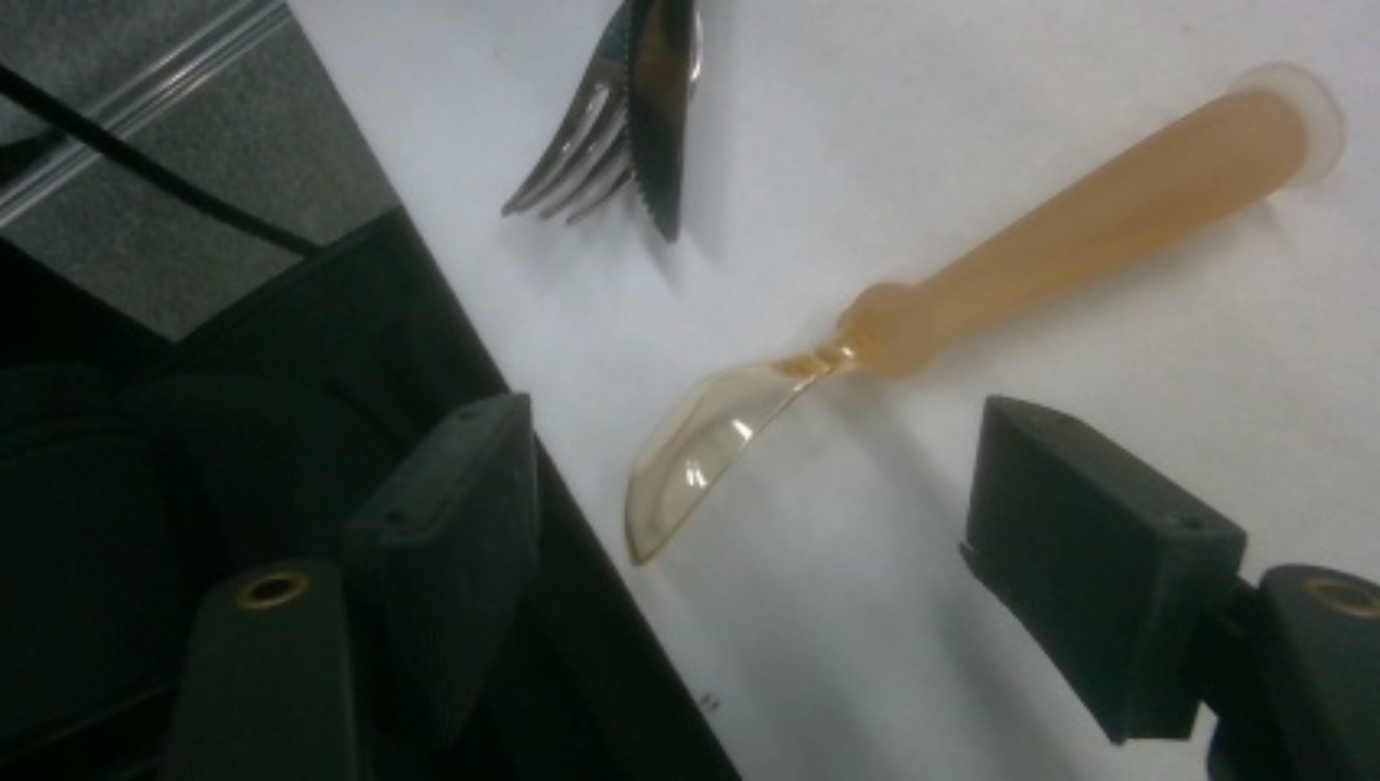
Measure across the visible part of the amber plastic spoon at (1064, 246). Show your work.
Actual span ≈ 14.4 cm
Endpoints: (625, 499), (1327, 95)
Span in pixels = √((1327 − 625)² + (499 − 95)²) = 810 px
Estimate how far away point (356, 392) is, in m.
0.206
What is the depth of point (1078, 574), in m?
0.077
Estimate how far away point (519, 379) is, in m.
0.137
